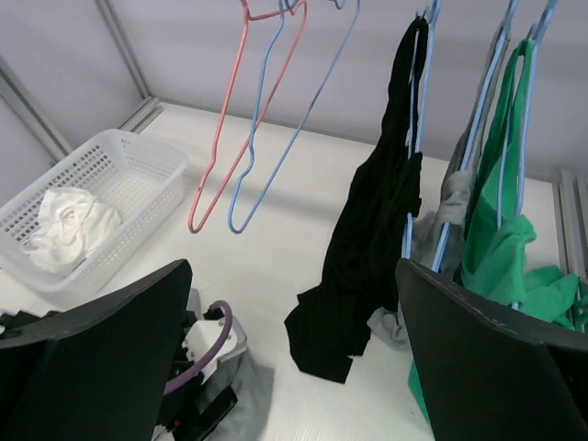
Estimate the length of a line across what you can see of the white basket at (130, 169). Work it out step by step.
Real span ~ 35.6 cm
Edges: (19, 279), (157, 141)
Span in the image = sqrt((157 - 19)**2 + (279 - 141)**2) = 195 px
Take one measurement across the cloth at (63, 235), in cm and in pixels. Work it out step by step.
Real span ~ 16.8 cm
Edges: (41, 268), (92, 195)
Span in the image = sqrt((92 - 41)**2 + (268 - 195)**2) = 89 px
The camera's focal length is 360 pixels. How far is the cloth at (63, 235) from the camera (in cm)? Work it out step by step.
Depth = focal length * real span / span in the image = 360 * 16.8 / 89 = 68.0 cm
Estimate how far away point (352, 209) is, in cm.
60.5
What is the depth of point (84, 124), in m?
0.923
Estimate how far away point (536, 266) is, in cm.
61.1
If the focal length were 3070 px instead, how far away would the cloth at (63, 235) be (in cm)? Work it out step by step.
Depth = focal length * real span / span in the image = 3070 * 16.8 / 89 = 579.5 cm
